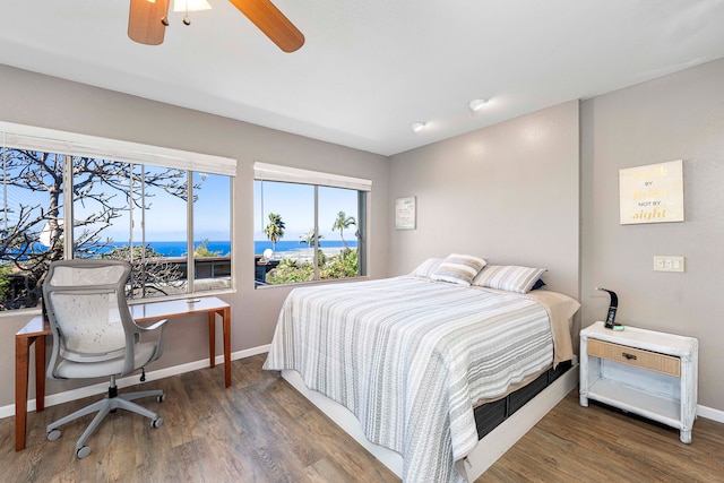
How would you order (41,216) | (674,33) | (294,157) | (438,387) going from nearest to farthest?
(438,387), (674,33), (41,216), (294,157)

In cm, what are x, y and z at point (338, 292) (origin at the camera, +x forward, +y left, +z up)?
(262, 20, -44)

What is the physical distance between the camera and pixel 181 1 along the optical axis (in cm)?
158

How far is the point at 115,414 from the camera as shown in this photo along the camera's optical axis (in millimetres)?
2266

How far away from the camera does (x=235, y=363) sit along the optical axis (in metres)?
3.18

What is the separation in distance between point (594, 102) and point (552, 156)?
1.80 ft

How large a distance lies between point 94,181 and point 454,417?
3305 millimetres

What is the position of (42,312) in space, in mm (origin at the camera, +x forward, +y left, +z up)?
(2270, 2386, -532)

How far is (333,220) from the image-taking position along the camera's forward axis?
434 centimetres

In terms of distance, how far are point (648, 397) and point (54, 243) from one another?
4830 mm

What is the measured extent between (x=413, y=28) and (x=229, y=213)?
249 cm

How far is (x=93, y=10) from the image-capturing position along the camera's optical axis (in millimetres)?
1707

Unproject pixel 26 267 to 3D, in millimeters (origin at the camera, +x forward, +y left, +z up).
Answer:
(2398, 2646, -205)

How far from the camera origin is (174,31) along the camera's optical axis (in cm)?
188

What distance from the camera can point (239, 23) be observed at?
1803 millimetres

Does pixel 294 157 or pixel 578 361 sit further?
pixel 294 157

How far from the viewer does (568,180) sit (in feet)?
9.30

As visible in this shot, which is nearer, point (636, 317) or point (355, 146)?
point (636, 317)

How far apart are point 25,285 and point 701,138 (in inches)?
208

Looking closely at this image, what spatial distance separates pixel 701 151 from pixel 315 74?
9.66ft

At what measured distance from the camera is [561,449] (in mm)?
1896

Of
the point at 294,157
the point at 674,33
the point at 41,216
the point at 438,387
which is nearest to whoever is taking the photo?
the point at 438,387
